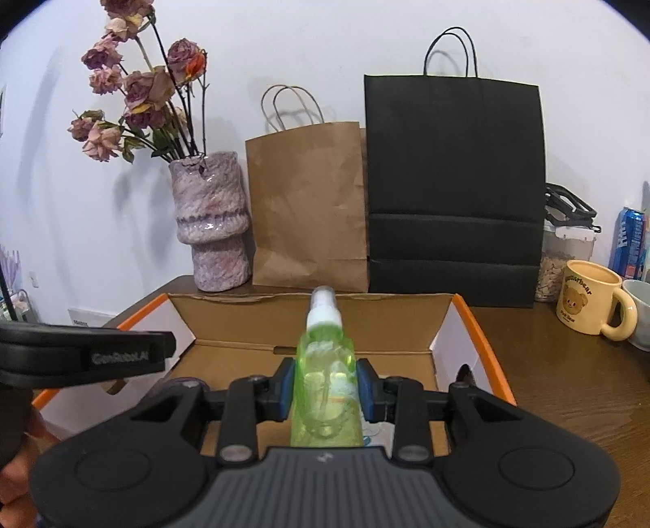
Estimate the distance from the camera to the point at x=535, y=307. A rough figure will do. Around 385mm
Estimate the camera's range to the point at x=308, y=349. A rough figure will do. Around 139mm
Would you say the point at x=350, y=60 or the point at x=402, y=435 is farther from the camera? The point at x=350, y=60
Calculate the distance from the point at x=159, y=104 to the point at x=134, y=119. A rough figure will do. Around 46mm
